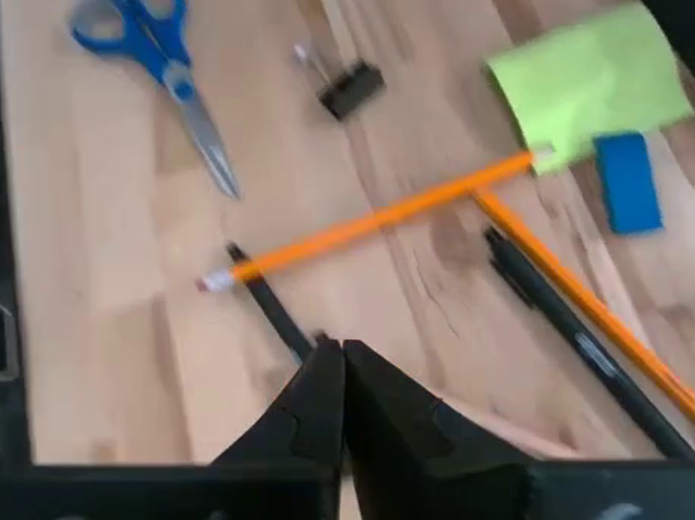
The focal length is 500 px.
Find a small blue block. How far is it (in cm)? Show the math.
Position in the image: (633, 211)
Edge pixels: (617, 134), (638, 232)
Size in pixels = √((638 − 617)² + (232 − 134)²) = 100 px
Physical size ≈ 4.8 cm
Depth = focal length × physical size / size in pixels = 500 × 4.8 / 100 = 24.0 cm
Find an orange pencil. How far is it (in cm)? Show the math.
Position in the image: (454, 188)
Edge pixels: (200, 289), (549, 152)
Size in pixels = √((549 − 200)² + (289 − 152)²) = 375 px
Physical size ≈ 18.5 cm
Depth = focal length × physical size / size in pixels = 500 × 18.5 / 375 = 24.7 cm
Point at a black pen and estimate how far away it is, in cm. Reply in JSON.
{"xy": [528, 282], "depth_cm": 22.4}
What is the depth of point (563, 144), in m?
0.236
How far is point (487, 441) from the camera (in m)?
0.062
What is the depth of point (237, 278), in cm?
25.2
